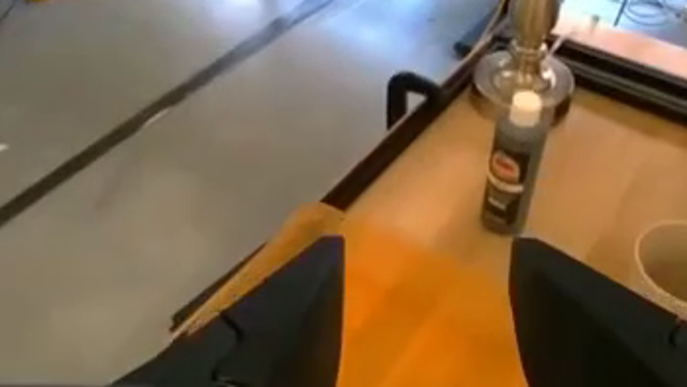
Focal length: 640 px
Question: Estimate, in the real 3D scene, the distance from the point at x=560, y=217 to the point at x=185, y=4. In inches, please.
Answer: 93.1 in

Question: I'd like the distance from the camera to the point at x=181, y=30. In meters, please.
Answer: 2.560 m

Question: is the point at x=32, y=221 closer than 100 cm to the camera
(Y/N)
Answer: N

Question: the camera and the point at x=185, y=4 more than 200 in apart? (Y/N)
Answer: N

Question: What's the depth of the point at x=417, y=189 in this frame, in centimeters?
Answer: 72.0 cm

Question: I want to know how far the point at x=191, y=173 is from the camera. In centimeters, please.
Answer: 197.1 cm

